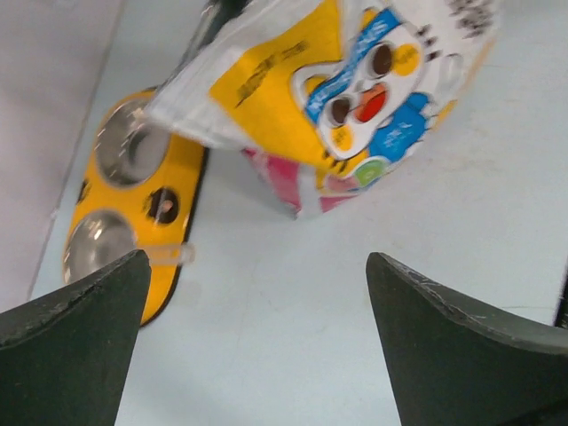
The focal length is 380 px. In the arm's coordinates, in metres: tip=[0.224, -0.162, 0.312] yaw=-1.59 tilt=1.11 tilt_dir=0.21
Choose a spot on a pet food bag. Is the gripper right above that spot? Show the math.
Pet food bag: at (324, 83)
Where the gripper would land: (371, 273)
Gap right in the picture ≈ 0.005 m, ignoring height (the point only appears left of the landing spot because of the viewpoint)
Gap up in the picture ≈ 0.126 m
Picture right, in the arm's axes = (cos(yaw), sin(yaw)) = (cos(-1.59), sin(-1.59)) = (-0.019, -1.000)
Picture up, in the arm's axes = (-sin(yaw), cos(yaw)) = (1.000, -0.019)
Move = gap right × picture right + gap up × picture up = 0.005 × (-0.019, -1.000) + 0.126 × (1.000, -0.019) = (0.126, -0.007) m
New position = tip + move = (0.224, -0.162) + (0.126, -0.007) = (0.350, -0.169) m
Length of the move = √(0.126² + (-0.007)²) = 0.126 m
Lined up (within 0.02 m)? 0.126 ≥ 0.02, so no
